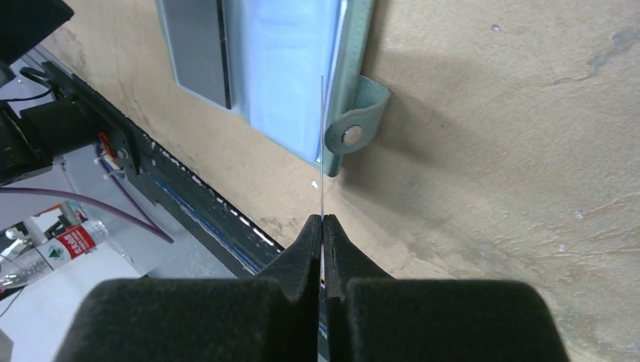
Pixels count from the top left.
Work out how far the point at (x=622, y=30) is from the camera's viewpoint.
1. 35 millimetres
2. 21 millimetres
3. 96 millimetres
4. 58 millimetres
3
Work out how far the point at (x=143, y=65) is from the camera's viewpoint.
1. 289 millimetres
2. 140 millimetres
1
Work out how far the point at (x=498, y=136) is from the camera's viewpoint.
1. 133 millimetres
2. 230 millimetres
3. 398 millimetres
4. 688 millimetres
1
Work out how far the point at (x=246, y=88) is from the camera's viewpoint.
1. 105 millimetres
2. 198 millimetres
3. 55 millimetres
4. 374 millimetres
2
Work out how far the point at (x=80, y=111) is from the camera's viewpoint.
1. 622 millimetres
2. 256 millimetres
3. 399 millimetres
3
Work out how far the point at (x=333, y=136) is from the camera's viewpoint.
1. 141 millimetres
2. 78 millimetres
1
